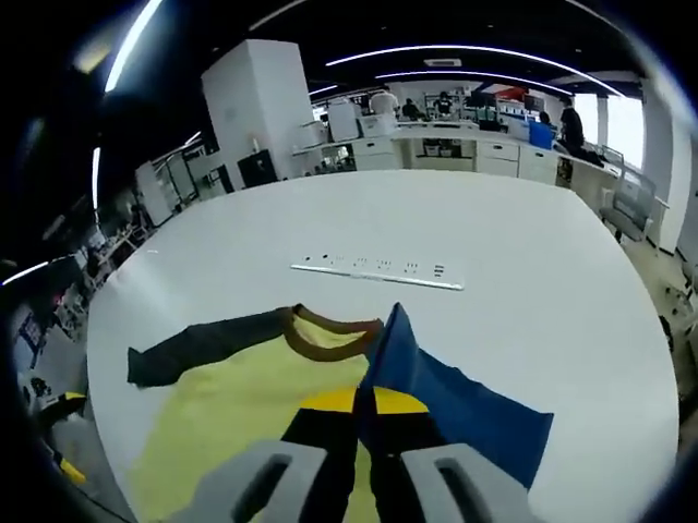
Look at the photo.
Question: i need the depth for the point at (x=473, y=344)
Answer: 23.0 cm.

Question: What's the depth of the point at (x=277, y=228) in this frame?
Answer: 56.4 cm.

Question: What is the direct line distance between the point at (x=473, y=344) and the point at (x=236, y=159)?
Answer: 315.8 cm.

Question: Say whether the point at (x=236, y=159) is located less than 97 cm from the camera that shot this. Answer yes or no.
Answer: No.

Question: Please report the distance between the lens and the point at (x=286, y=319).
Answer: 30.0 cm.

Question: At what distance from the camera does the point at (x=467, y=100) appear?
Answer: 358.6 cm.

